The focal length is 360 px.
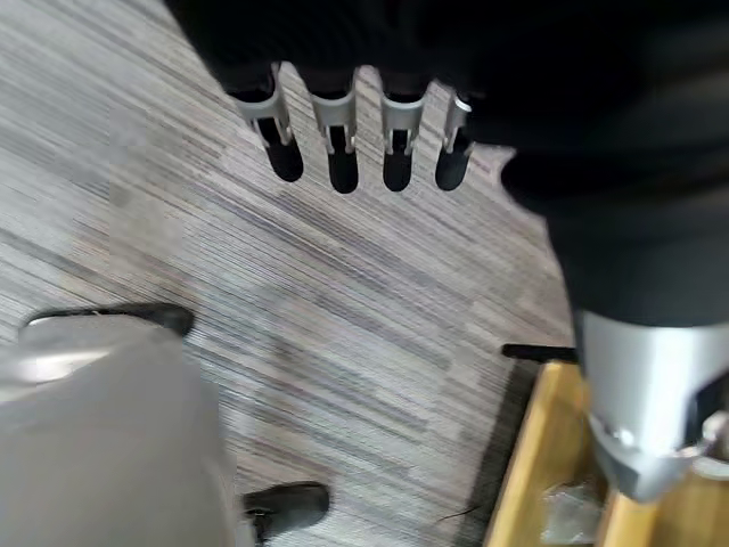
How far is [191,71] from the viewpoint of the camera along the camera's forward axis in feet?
1.885

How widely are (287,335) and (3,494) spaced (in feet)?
1.469

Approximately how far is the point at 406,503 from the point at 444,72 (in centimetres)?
73.7

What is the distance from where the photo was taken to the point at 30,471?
177 mm

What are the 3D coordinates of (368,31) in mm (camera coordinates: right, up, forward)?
(-1, 46, 64)

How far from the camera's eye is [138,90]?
1.812 feet

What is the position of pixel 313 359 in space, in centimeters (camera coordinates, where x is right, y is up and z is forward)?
(-10.1, -11.6, 61.9)

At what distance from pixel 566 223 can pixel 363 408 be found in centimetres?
61.3

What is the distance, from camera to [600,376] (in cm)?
9.9

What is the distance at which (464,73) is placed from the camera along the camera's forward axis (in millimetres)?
62

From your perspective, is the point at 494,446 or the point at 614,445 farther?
the point at 494,446

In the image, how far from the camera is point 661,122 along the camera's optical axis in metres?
0.051

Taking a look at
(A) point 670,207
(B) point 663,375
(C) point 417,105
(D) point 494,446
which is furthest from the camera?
(D) point 494,446

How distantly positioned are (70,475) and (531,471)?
0.649 meters

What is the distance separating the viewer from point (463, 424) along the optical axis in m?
0.709

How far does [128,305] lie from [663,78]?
636 mm

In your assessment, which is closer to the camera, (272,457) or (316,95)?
(316,95)

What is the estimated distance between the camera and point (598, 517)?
0.618 metres

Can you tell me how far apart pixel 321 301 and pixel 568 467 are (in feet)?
1.790

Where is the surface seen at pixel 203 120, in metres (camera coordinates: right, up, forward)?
(-0.270, 0.276, 0.578)

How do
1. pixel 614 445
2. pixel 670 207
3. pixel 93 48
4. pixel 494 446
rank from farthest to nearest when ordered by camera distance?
1. pixel 494 446
2. pixel 93 48
3. pixel 614 445
4. pixel 670 207

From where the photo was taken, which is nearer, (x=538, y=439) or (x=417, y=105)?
(x=417, y=105)

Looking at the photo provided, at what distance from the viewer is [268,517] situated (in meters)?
0.541
